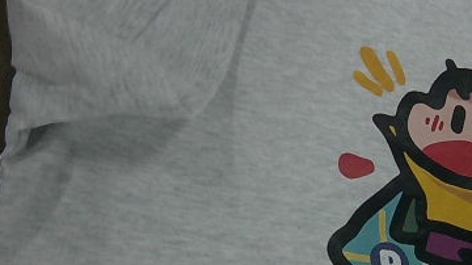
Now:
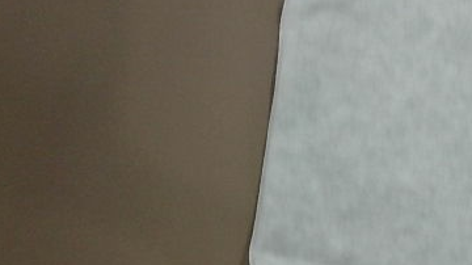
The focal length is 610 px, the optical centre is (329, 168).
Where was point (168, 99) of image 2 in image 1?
out of view
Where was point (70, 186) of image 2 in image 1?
out of view
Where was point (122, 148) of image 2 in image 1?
out of view
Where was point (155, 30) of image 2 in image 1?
out of view
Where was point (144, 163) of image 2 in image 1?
out of view
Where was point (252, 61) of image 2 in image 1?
out of view
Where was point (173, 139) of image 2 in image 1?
out of view
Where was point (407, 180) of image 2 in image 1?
out of view
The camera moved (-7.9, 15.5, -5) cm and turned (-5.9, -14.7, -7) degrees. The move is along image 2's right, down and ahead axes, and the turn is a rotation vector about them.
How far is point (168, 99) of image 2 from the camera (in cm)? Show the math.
In image 1: out of view, so can't triangulate
Estimated depth ≈ 31.6 cm
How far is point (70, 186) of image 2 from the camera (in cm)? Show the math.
In image 1: out of view, so can't triangulate
Estimated depth ≈ 30.1 cm
